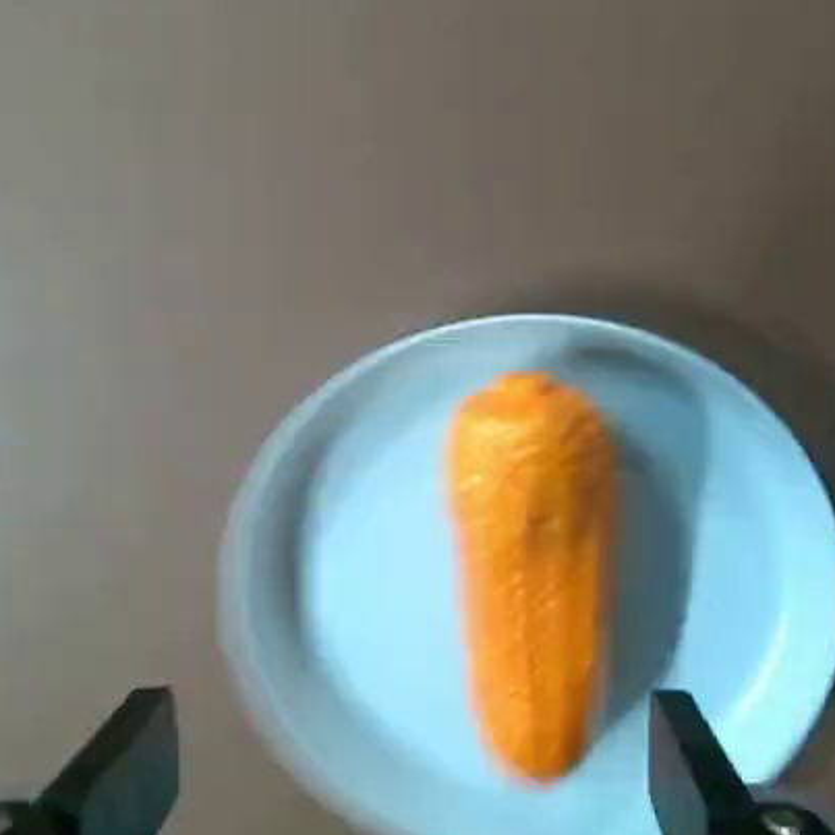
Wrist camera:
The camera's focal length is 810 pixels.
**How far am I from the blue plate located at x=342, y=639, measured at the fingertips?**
129 mm

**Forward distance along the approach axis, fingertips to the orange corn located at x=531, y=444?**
57 mm

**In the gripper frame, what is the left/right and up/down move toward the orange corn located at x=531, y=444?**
Right 26 mm and up 41 mm

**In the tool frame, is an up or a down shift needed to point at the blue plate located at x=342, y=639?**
Down

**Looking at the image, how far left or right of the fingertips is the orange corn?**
Right 26 mm

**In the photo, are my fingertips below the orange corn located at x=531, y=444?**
Yes

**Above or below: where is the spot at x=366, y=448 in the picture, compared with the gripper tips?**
Above

